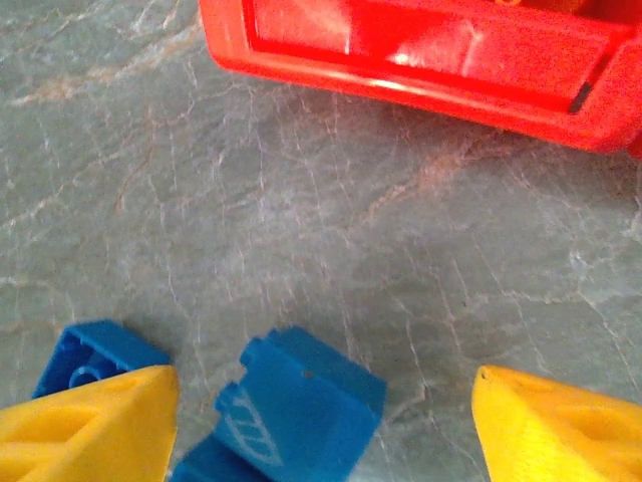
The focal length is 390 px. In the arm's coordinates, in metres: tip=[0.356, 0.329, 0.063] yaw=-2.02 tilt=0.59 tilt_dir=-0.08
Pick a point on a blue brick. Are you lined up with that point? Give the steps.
Blue brick: at (302, 407)
Spot straight below the gripper: (342, 367)
Gap right in the image ≈ -0.010 m
Gap up in the image ≈ -0.009 m
Image right, in the arm's axes = (cos(yaw), sin(yaw)) = (cos(-2.02), sin(-2.02)) = (-0.434, -0.901)
Image up, in the arm's axes = (-sin(yaw), cos(yaw)) = (0.901, -0.434)
Move = gap right × image right + gap up × image up = -0.010 × (-0.434, -0.901) + (-0.009) × (0.901, -0.434) = (-0.004, 0.013) m
Goal = tip + move = (0.356, 0.329) + (-0.004, 0.013) = (0.352, 0.342) m
Length of the move = √((-0.004)² + 0.013²) = 0.014 m
Lined up (within 0.02 m)? 0.014 < 0.02, so yes
